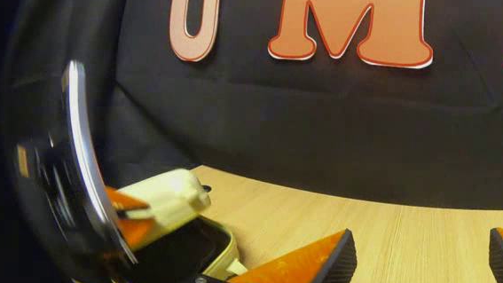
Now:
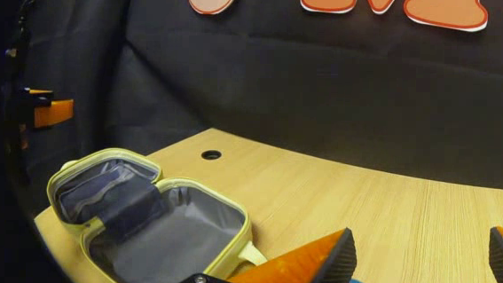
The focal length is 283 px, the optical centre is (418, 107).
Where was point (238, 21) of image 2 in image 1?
[216, 67]
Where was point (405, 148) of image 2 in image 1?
[374, 177]
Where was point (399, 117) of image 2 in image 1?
[365, 149]
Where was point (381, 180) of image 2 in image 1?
[356, 207]
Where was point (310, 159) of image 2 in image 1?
[292, 191]
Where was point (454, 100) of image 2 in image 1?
[412, 131]
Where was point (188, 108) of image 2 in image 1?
[179, 147]
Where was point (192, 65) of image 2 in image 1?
[179, 107]
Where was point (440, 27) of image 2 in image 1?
[390, 67]
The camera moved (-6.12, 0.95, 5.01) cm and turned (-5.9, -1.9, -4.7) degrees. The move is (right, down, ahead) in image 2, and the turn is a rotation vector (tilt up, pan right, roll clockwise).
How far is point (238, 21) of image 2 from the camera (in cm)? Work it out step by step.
In image 1: (216, 67)
Lens distortion: too large to triangulate
Depth by eye: about 50.4 cm
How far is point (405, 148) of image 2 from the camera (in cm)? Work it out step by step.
In image 1: (374, 177)
Lens distortion: too large to triangulate
Depth by eye: about 57.0 cm
